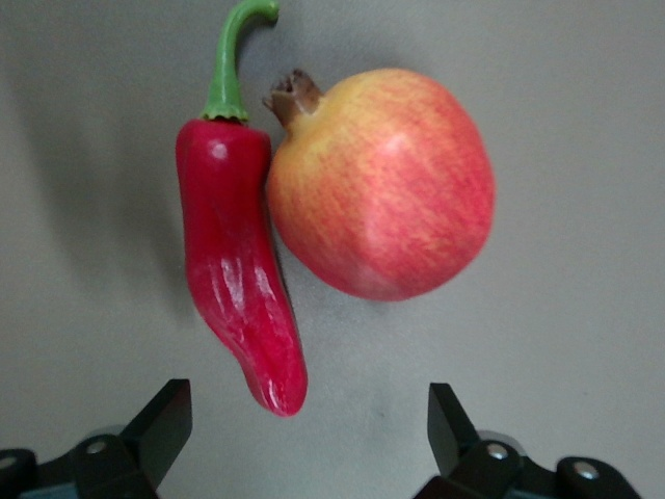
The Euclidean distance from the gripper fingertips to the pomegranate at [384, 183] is 101 mm.
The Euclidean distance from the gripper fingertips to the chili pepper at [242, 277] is 61 mm.
